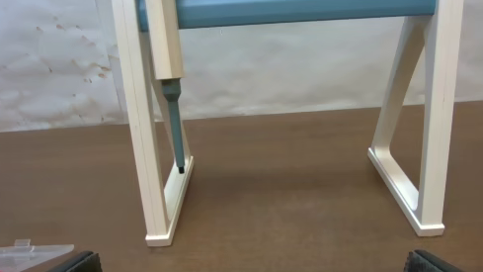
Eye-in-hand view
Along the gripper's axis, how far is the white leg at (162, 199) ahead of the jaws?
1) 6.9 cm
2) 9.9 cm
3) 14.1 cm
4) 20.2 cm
4
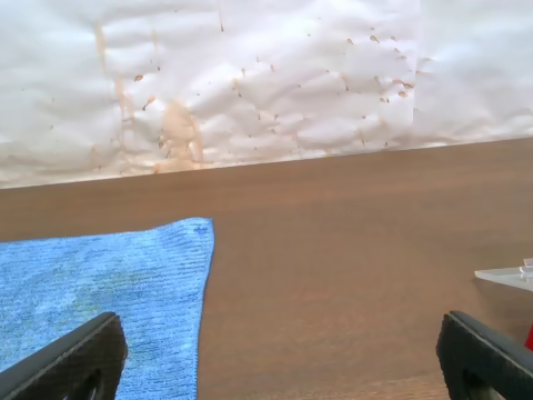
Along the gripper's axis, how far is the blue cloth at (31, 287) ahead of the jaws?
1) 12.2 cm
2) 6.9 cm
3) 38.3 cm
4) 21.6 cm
4
